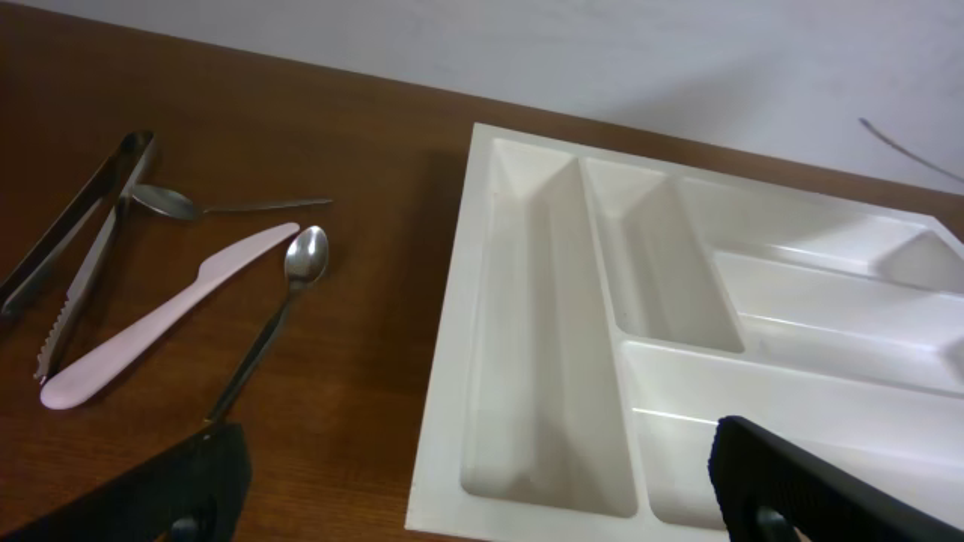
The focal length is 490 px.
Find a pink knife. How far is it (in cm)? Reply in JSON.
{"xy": [85, 377], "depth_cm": 23.2}
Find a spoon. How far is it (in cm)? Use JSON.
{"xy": [306, 258], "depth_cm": 30.7}
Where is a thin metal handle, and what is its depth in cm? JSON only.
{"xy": [268, 333], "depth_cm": 27.7}
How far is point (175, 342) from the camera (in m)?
0.262
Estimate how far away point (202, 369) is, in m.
0.253
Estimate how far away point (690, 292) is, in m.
0.332
